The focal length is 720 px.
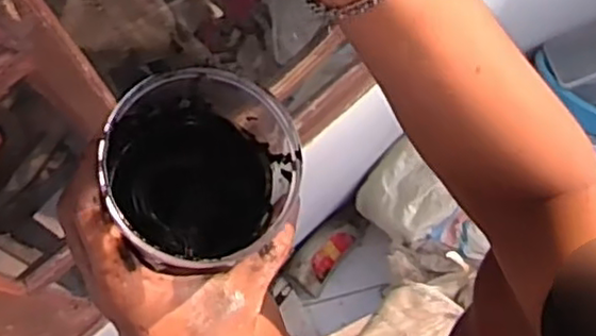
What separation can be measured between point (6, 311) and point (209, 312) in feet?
1.253

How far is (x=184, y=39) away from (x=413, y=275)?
49.9 cm

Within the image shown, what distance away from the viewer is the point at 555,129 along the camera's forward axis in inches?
13.31

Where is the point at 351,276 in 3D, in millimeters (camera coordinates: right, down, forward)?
(128, 259, 1706)

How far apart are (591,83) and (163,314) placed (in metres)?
1.256

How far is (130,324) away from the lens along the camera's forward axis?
13.96 inches

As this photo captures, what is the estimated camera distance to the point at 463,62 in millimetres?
309

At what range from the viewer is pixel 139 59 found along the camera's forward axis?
1.020m

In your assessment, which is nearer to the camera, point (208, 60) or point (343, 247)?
point (208, 60)

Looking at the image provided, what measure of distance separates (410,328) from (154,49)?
1.759 ft

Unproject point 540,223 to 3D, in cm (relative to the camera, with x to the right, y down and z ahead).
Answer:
(11.7, 2.7, 34.7)

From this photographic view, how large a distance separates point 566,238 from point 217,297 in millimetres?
174

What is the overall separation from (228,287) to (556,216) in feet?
0.539

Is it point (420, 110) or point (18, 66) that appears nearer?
point (420, 110)

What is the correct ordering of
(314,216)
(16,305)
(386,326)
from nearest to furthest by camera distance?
(16,305) → (386,326) → (314,216)

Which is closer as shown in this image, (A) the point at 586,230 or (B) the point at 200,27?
(A) the point at 586,230

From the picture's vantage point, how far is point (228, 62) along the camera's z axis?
1144 mm

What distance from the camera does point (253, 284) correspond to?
36.7 cm

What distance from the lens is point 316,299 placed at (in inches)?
67.48

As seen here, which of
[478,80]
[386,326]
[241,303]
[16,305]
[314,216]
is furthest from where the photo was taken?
[314,216]

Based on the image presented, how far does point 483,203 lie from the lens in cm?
36.9

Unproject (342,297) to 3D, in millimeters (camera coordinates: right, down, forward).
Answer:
(105, 306, 1701)

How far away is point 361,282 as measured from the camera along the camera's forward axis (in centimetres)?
170.8
